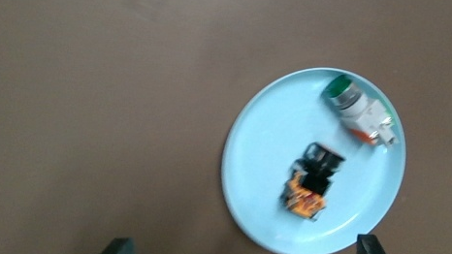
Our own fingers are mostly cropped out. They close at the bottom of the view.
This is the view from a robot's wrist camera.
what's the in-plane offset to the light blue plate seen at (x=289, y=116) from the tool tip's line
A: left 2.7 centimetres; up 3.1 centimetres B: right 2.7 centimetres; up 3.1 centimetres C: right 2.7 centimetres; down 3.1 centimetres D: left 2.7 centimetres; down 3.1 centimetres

B

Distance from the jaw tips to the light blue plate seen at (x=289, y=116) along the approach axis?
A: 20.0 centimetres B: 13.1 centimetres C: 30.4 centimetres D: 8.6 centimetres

A

